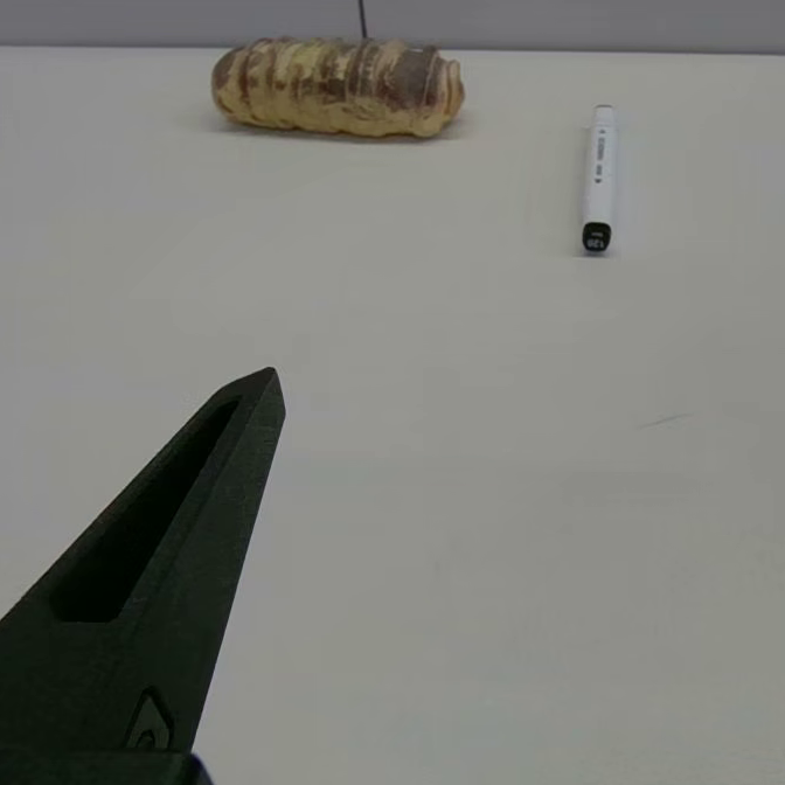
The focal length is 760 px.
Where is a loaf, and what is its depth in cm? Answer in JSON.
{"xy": [337, 87], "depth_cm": 44.6}
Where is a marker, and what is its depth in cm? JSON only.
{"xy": [598, 179], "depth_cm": 40.3}
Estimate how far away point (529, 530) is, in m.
0.247
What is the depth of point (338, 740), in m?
0.196
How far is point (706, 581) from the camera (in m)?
0.232
